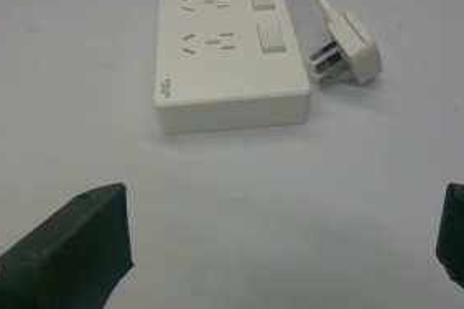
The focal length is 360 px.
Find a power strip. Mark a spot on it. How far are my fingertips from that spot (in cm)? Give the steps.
Where the fingertips would meet: at (277, 198), depth ≈ 11.2 cm
Power strip: at (231, 79), depth ≈ 19.8 cm
Ahead = object depth − fingertip depth = 19.8 − 11.2 = 8.6 cm
Right of the fingertips ≈ -1.9 cm
Down from the fingertips ≈ -6.1 cm
Total distance = √(ahead² + right² + down²) = √(8.6² + (-1.9)² + (-6.1)²) = 10.7 cm
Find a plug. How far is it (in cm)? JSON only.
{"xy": [356, 58], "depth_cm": 20.4}
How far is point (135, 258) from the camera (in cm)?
16.7
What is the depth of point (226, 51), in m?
0.211
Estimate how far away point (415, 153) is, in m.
0.201
